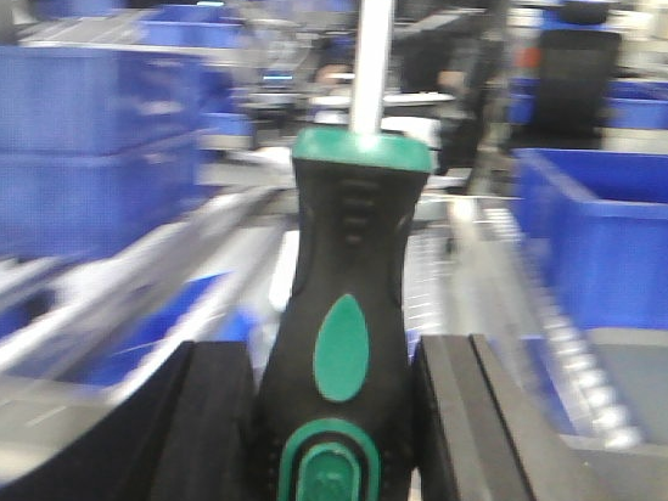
How far from the camera would you say the screwdriver @ column 353, row 219 is? [millimeters]

108 mm

What's the camera's distance to pixel column 48, row 378? [millimeters]

608 mm

Pixel column 634, row 285 — depth? [millimeters]

701 mm

How far from the camera would you say pixel column 297, row 341 is? [millimeters]

105 mm

